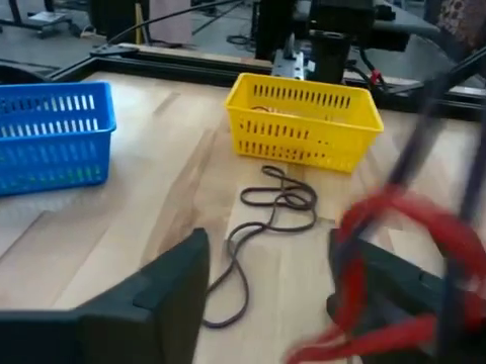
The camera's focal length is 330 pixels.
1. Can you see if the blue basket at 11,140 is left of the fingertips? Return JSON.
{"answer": true}
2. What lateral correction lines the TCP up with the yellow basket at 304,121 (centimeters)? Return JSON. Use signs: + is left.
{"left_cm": -4.8}
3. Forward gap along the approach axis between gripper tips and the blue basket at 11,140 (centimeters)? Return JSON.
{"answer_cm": 13.0}
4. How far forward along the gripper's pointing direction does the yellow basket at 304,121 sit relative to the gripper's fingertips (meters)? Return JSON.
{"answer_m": 0.212}
